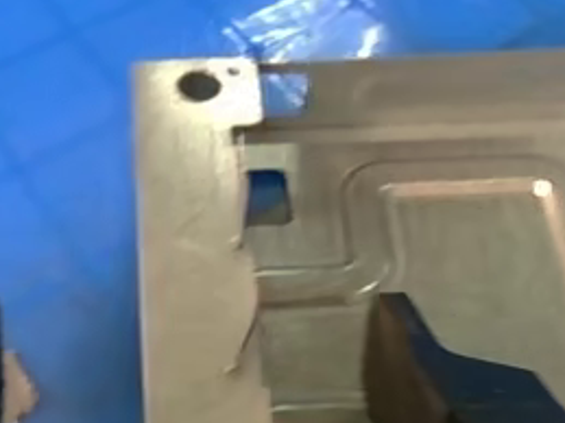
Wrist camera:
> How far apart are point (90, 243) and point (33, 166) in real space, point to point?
~2.7 centimetres
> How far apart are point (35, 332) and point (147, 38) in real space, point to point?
~9.4 centimetres
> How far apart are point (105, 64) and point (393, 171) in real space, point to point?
~8.4 centimetres
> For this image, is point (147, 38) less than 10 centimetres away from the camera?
No.
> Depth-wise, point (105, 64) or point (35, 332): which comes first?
Going with point (35, 332).
